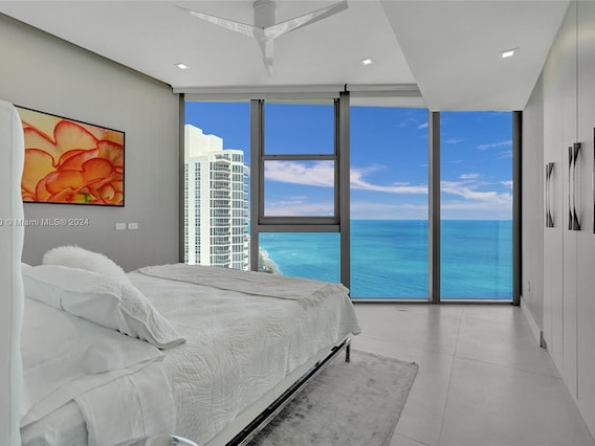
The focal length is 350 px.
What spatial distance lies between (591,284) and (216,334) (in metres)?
1.78

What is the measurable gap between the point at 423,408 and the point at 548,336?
142 centimetres

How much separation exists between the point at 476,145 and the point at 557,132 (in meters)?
2.24

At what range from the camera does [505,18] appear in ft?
7.27

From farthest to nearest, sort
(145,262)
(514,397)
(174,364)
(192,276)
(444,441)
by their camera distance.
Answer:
(145,262)
(192,276)
(514,397)
(444,441)
(174,364)

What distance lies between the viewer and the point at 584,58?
1856 mm

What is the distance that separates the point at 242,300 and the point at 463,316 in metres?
2.86

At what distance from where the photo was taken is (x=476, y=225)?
4.59m

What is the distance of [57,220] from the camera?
3176 mm

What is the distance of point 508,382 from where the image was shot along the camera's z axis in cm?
231

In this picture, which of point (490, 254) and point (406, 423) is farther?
point (490, 254)

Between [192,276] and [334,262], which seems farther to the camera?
[334,262]

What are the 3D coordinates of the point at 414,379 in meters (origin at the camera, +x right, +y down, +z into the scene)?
(0.77, 1.04, 2.34)

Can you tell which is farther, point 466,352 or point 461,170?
point 461,170

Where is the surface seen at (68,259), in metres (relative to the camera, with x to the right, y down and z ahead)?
(-1.10, 0.17, 1.66)

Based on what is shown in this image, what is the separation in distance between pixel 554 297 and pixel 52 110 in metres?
4.37

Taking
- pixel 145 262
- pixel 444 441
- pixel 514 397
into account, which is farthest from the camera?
pixel 145 262

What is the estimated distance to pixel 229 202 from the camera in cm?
461

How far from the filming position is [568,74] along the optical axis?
84.8 inches

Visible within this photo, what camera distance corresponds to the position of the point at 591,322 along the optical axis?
172 centimetres

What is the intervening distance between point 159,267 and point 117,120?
179cm

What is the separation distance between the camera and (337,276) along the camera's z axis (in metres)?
4.53

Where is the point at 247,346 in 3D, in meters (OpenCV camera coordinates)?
(-0.22, 0.54, 1.52)
